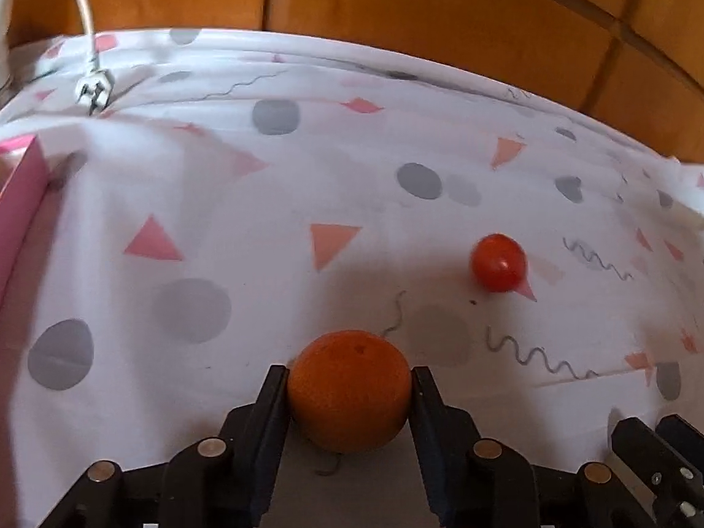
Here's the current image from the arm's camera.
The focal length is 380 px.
the large orange @ (x=348, y=387) how wide

0.035 metres

Nearer to camera: the red fruit @ (x=498, y=262), or the large orange @ (x=348, y=387)?

the large orange

